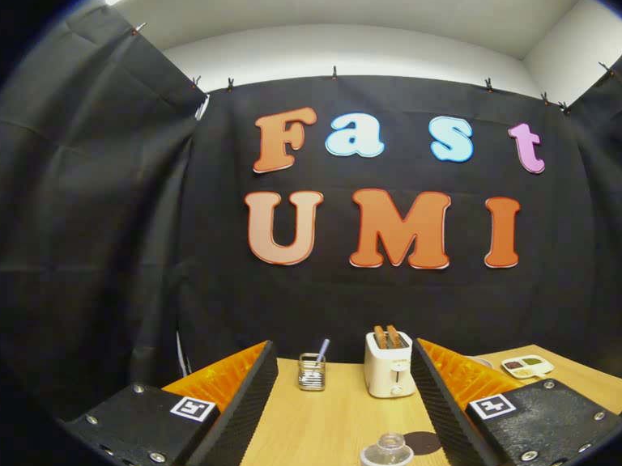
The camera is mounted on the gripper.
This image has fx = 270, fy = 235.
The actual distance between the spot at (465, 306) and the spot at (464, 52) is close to 1790 millimetres.
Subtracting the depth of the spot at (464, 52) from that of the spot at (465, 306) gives -296 millimetres.
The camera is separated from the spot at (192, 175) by 1109 millimetres.
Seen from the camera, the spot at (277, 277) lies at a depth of 969 millimetres.
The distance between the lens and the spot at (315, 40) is 1303 millimetres.
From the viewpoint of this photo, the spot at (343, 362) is 868 millimetres away.
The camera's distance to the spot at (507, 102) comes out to 949 millimetres.
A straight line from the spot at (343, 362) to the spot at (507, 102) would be 1638 millimetres long.
